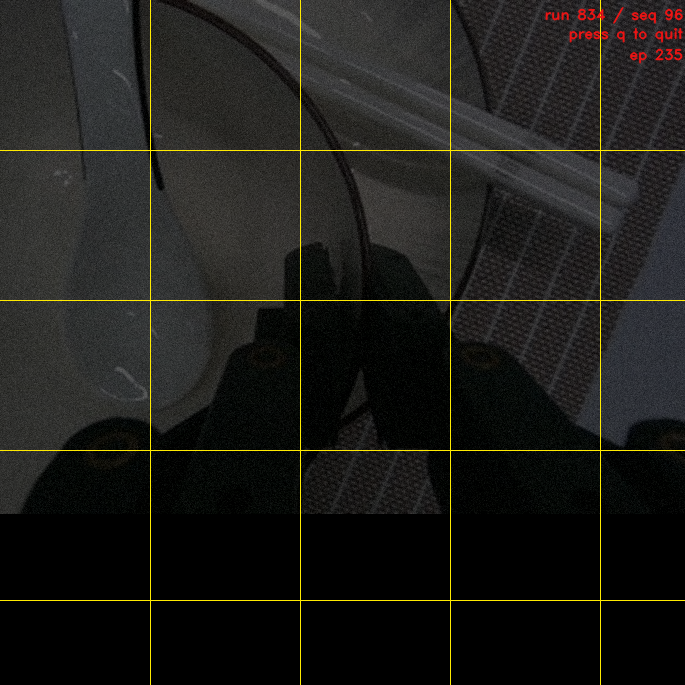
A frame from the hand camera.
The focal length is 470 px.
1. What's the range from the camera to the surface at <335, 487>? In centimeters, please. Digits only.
16
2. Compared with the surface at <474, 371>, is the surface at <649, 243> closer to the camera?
No.
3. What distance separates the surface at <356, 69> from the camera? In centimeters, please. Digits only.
14
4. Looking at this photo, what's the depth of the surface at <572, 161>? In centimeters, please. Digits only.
12
